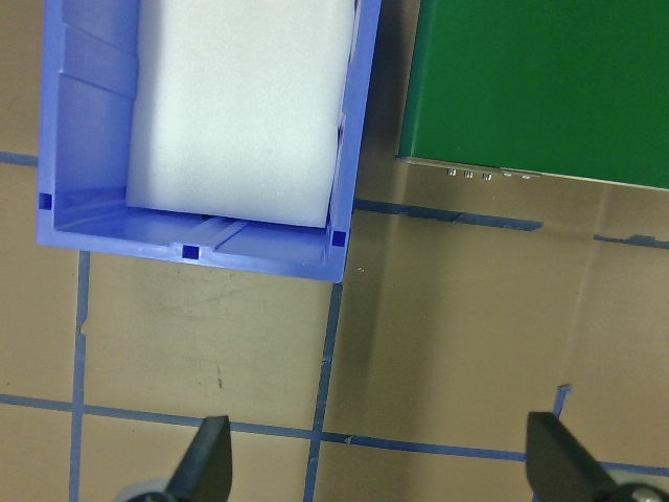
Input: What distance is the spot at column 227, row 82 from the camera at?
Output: About 0.401 meters.
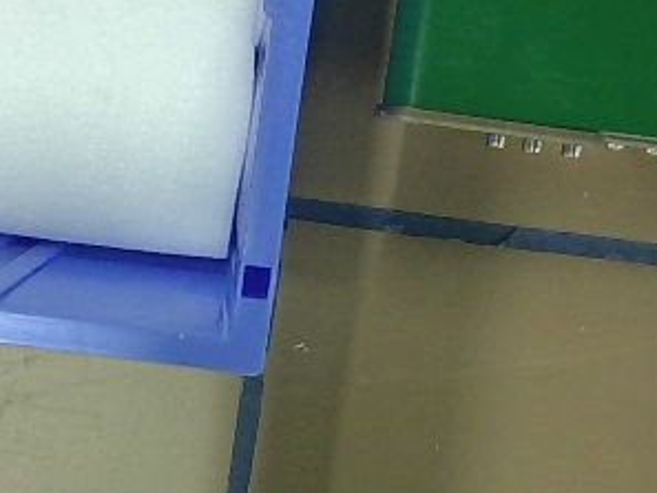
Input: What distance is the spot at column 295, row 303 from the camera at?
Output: About 0.460 meters.
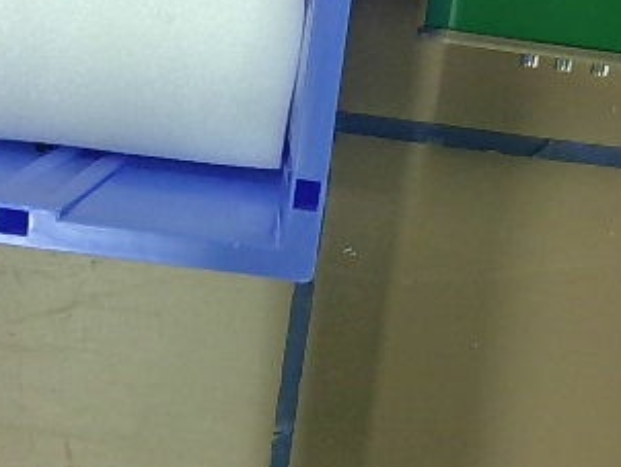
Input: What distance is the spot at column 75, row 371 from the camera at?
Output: About 0.476 meters.
